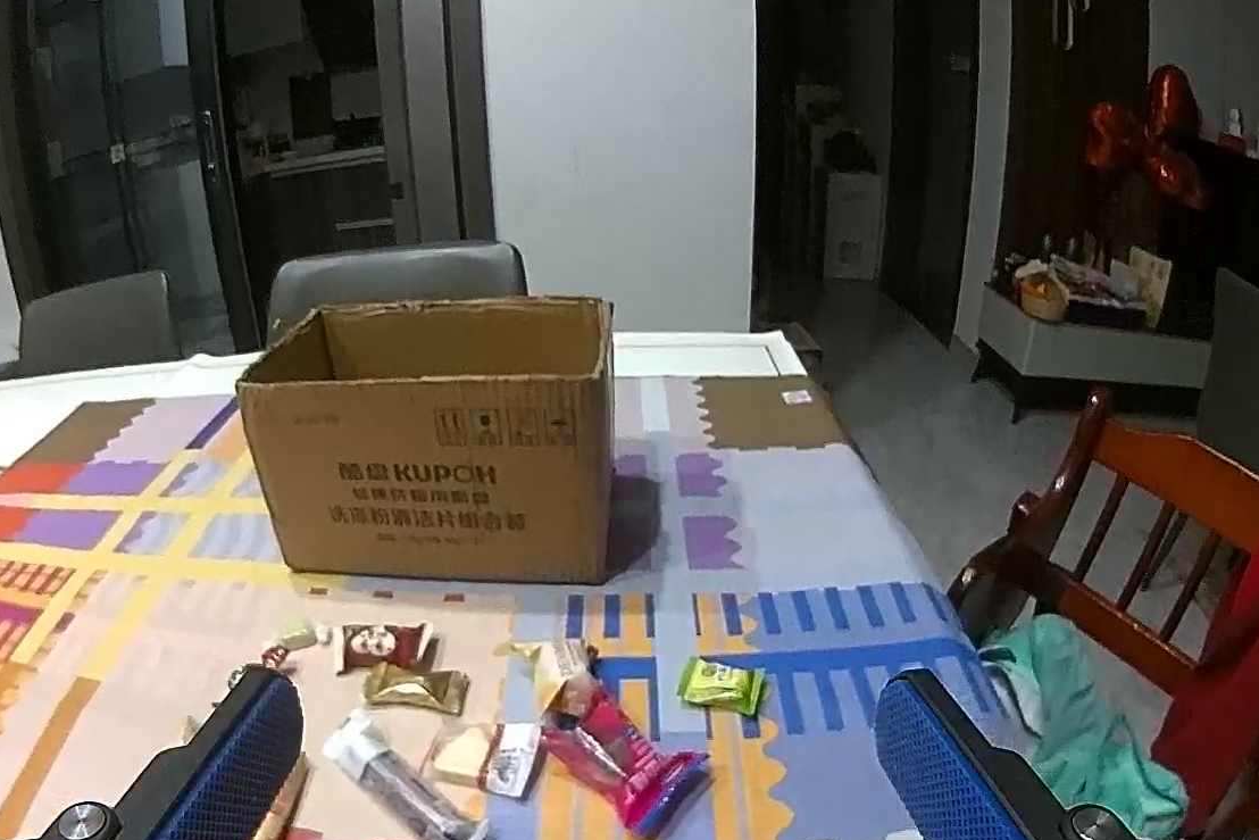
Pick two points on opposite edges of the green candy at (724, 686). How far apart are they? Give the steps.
Physical size ≈ 4.8 cm
Opposite edges: (679, 677), (763, 694)
Apparent size = √((763 − 679)² + (694 − 677)²) = 86 px
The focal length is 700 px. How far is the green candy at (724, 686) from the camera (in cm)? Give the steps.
Depth = focal length × physical size / apparent size = 700 × 4.8 / 86 = 39.1 cm
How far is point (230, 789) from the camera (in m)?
0.080
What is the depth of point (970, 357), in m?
2.511
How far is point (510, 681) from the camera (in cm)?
39.0
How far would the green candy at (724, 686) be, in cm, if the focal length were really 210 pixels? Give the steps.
Depth = focal length × physical size / apparent size = 210 × 4.8 / 86 = 11.7 cm
